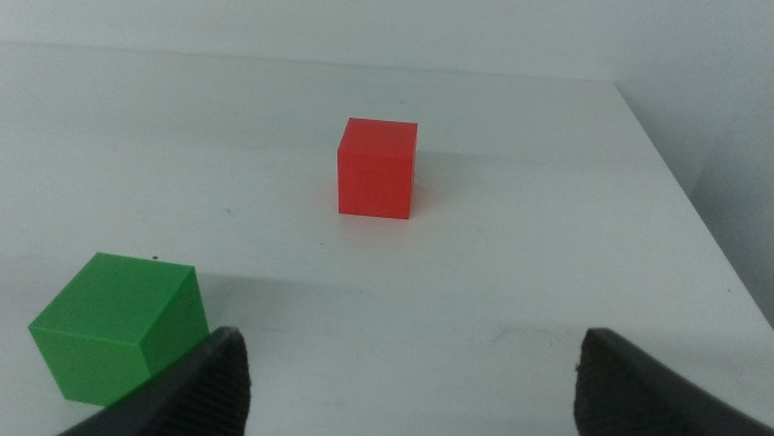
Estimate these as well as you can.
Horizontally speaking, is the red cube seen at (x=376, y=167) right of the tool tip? No.
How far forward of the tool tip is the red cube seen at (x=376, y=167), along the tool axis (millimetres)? 247
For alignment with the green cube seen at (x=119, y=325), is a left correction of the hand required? Yes.
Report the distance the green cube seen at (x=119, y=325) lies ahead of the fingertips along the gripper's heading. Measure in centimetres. 10.1
